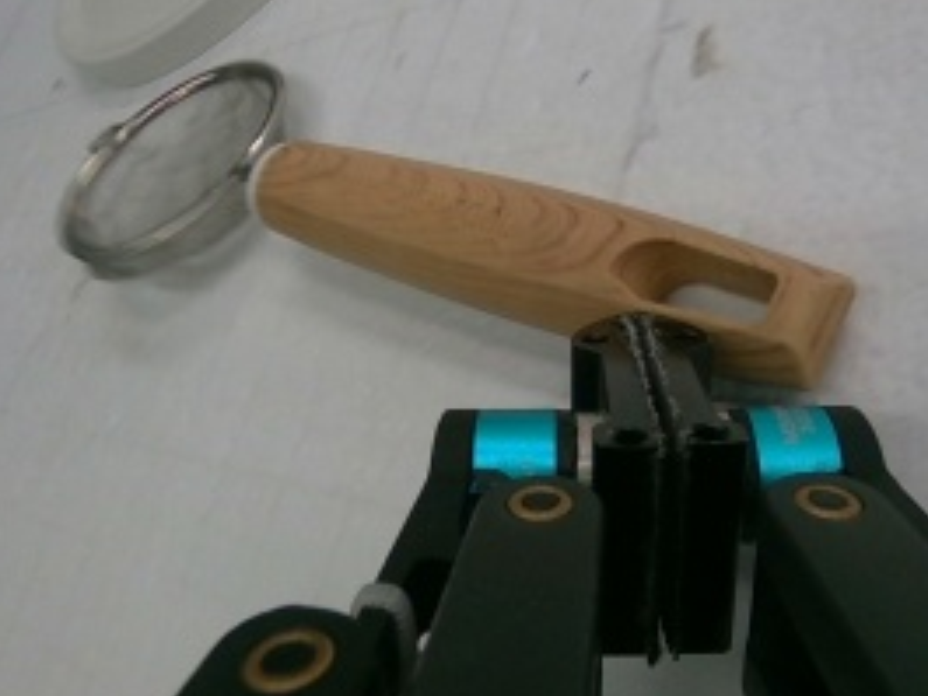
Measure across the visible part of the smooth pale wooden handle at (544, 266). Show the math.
True size ≈ 1.9 cm
Endpoints: (530, 324), (563, 192)
Apparent size = √((563 - 530)² + (324 - 192)²) = 136 px
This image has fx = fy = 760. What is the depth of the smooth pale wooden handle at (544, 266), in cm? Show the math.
Distance from the camera = focal length × true size / apparent size = 760 × 1.9 / 136 = 10.6 cm
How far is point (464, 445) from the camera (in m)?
0.085
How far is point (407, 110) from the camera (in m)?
0.174
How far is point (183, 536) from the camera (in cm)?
15.8
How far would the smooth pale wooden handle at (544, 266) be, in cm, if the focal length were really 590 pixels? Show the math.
Distance from the camera = focal length × true size / apparent size = 590 × 1.9 / 136 = 8.2 cm
